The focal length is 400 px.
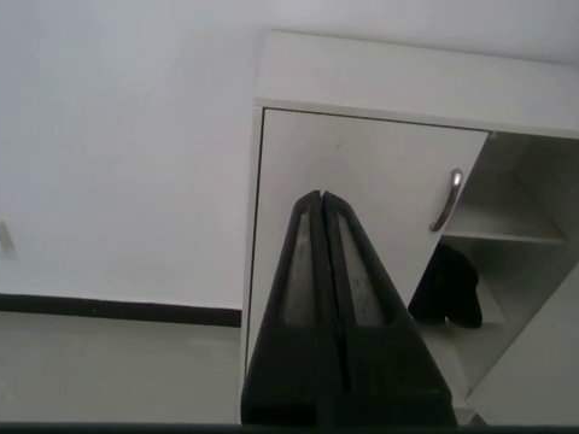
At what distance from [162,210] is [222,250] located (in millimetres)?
151

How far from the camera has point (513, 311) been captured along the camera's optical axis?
0.684 metres

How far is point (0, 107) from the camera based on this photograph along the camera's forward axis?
64.1 cm

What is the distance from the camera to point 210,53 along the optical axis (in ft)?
1.943

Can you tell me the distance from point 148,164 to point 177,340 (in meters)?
0.450

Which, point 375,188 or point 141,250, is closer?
point 375,188

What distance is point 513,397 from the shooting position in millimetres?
681

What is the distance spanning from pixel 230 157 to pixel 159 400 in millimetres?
548

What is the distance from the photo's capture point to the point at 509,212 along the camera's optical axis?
0.626m

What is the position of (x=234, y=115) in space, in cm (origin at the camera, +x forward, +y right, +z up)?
(65.1, -9.0, 16.8)

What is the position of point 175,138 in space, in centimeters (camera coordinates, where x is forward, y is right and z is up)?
(67.4, -19.5, 13.5)

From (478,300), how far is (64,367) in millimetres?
878

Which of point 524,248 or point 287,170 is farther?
point 524,248

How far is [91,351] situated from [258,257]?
2.128 feet

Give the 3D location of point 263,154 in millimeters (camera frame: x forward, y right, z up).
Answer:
(388, -25, 61)

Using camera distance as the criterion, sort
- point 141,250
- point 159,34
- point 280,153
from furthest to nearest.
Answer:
1. point 141,250
2. point 159,34
3. point 280,153

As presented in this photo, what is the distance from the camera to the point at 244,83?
61.9cm

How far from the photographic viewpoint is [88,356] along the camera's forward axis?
88.7cm

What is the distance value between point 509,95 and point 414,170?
0.160 m

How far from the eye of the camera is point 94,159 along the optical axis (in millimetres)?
700

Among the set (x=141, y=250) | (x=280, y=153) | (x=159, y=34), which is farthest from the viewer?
(x=141, y=250)

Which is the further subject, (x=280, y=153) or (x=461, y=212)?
(x=461, y=212)

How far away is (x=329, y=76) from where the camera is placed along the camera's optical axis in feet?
1.412
